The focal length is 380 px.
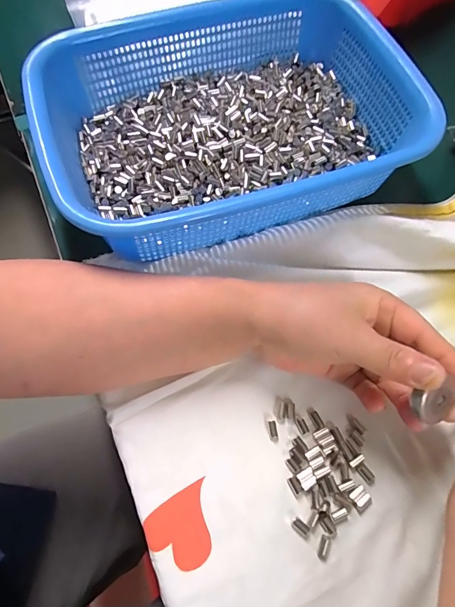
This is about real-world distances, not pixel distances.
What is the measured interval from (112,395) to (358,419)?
0.561 feet

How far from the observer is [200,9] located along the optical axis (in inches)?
12.76

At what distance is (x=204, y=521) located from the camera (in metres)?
0.24

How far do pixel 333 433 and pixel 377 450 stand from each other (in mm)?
30

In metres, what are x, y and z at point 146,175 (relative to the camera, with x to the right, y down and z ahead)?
(-0.067, -0.106, 0.316)

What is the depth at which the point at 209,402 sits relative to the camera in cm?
26.3

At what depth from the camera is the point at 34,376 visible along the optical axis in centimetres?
23.2

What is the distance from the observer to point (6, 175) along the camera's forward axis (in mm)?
1255

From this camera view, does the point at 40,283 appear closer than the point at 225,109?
Yes

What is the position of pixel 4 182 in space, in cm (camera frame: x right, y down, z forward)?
(-73.9, -40.1, 126.3)

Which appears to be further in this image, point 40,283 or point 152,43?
point 152,43

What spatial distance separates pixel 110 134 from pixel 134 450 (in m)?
0.26

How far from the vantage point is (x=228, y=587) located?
0.737 ft

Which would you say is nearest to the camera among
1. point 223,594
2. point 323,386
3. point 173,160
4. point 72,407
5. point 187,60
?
point 223,594

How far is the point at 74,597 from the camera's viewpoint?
0.39 meters

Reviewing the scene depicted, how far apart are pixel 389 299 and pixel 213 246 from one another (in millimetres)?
139

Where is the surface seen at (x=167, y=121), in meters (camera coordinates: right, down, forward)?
(-0.053, -0.159, 0.335)

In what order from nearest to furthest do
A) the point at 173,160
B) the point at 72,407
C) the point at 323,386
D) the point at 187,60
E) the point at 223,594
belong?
1. the point at 223,594
2. the point at 323,386
3. the point at 173,160
4. the point at 187,60
5. the point at 72,407

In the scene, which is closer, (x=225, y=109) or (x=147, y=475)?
(x=147, y=475)

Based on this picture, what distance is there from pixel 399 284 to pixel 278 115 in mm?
183

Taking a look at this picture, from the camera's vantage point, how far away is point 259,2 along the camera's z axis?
33.2 cm

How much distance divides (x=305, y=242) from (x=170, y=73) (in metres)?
0.21

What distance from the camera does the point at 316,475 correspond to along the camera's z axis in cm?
24.7
